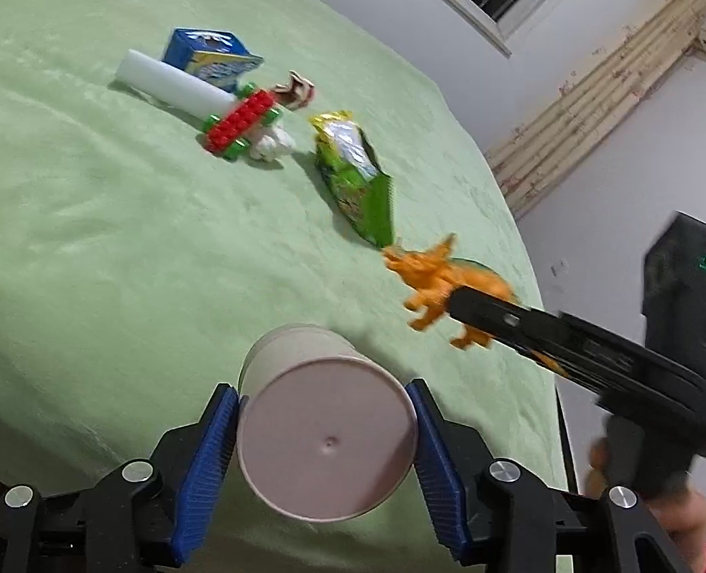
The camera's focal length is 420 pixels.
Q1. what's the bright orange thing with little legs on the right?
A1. it's a plastic toy animal that looks like a horned dinosaur.

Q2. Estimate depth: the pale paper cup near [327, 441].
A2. About 9.0 centimetres.

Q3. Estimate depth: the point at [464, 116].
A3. Roughly 224.8 centimetres.

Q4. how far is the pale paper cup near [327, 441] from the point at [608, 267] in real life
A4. Just about 208.9 centimetres.

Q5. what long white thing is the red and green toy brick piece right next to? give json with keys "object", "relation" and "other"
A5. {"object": "red and green toy brick piece", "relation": "next to", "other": "white cylinder"}

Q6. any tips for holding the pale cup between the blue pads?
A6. squeeze it gently and evenly from both sides so the walls don't cave in.

